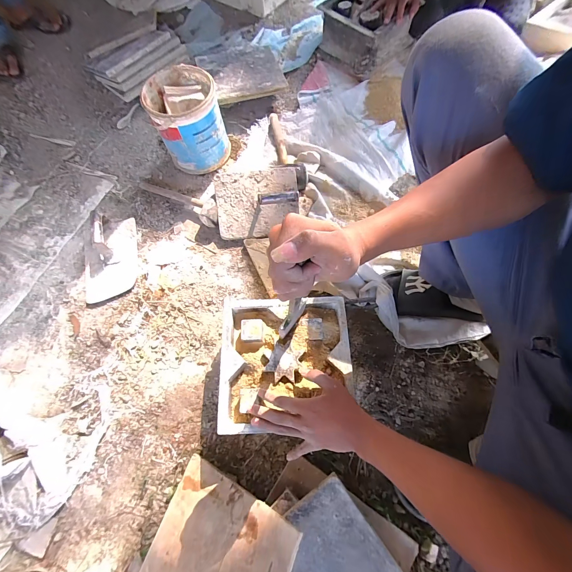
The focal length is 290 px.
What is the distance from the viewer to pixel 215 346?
25.62 inches

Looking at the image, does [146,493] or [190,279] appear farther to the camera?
[190,279]

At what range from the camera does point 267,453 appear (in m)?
0.566

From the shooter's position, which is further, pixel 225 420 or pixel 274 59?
pixel 274 59

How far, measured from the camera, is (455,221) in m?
0.310

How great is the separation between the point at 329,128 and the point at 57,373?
95.7cm

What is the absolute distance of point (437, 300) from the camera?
604 millimetres

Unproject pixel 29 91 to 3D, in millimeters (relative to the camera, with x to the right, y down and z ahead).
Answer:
(-890, -673, 992)

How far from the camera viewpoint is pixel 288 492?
1.648 ft

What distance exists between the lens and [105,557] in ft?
1.696

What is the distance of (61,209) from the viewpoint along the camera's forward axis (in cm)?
82.7

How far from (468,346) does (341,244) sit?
51.5cm

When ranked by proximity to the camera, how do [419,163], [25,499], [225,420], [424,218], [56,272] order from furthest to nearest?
1. [56,272]
2. [25,499]
3. [225,420]
4. [419,163]
5. [424,218]

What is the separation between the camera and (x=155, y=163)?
33.83 inches

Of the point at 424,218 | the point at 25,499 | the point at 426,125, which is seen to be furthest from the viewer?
the point at 25,499

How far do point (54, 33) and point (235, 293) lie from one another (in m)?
1.285

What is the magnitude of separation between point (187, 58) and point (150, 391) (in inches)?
39.89

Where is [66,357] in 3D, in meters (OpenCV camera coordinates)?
(-0.509, 0.165, 0.663)

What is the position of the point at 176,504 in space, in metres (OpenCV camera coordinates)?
(-0.201, 0.401, 0.525)

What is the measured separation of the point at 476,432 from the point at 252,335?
476 mm

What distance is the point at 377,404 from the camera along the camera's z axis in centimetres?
59.3

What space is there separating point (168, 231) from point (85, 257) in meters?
0.229
